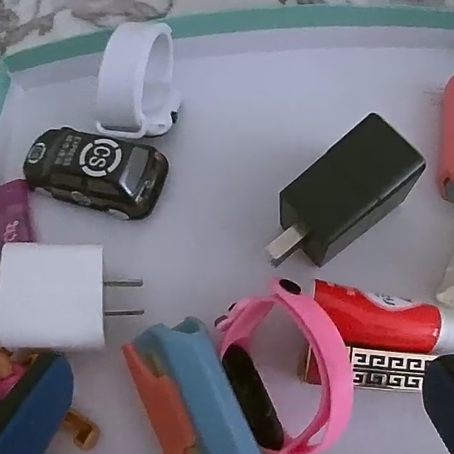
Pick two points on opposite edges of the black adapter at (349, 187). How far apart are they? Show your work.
Actual size ≈ 6.7 cm
Opposite edges: (269, 257), (405, 140)
Size in pixels = sqrt((405 - 269)^2 + (257 - 140)^2) = 179 px
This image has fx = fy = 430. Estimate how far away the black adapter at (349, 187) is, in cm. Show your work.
Distance = focal length * actual size / size in pixels = 430 * 6.7 / 179 = 16.1 cm
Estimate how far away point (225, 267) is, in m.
0.177
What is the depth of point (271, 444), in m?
0.142
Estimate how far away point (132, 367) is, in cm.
14.8
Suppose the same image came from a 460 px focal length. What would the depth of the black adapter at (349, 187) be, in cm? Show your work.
Distance = focal length * actual size / size in pixels = 460 * 6.7 / 179 = 17.2 cm
